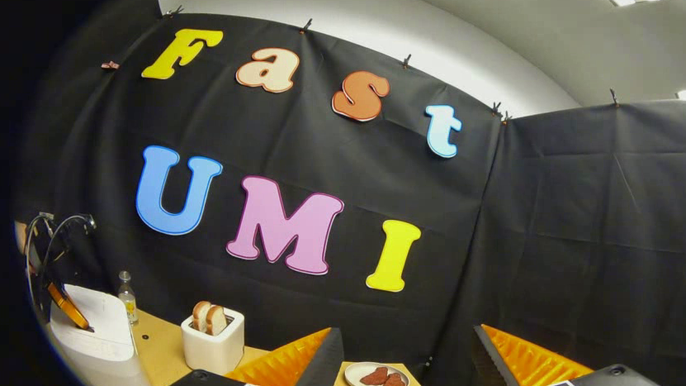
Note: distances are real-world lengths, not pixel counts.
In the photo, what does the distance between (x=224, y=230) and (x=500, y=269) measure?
1031mm

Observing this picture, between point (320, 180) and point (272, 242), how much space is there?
29.0cm

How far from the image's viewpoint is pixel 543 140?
902 mm

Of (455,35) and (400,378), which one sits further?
(455,35)

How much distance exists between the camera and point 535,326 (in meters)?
0.602

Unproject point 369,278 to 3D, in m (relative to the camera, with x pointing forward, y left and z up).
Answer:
(0.904, -0.086, -0.346)

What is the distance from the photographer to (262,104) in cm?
91.7

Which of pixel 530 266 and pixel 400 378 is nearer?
pixel 400 378

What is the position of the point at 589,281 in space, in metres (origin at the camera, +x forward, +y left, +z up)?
(0.504, -0.747, -0.309)

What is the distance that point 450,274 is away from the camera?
98.1cm

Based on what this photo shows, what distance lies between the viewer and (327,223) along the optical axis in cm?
90.2

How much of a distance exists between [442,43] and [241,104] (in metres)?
1.396

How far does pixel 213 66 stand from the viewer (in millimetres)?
860

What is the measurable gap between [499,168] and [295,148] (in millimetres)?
919

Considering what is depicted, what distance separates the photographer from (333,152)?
957mm

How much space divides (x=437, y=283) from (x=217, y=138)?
3.474 ft

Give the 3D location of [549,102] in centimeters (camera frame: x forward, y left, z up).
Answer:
(171.9, -178.0, 99.8)

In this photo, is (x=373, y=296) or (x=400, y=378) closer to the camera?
(x=400, y=378)

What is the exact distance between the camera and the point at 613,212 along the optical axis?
1.686 feet

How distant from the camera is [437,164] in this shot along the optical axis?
3.433 ft

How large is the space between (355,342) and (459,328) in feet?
1.406
